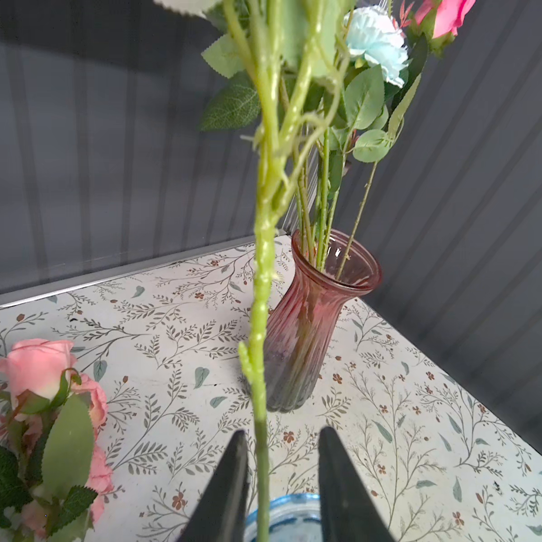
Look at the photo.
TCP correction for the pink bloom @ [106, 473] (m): left by 0.15, then down by 0.18
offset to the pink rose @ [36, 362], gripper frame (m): left by 0.21, then down by 0.09, then forward by 0.14
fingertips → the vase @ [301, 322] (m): 0.23
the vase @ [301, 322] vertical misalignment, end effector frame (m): down by 0.10
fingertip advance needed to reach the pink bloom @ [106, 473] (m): 0.10
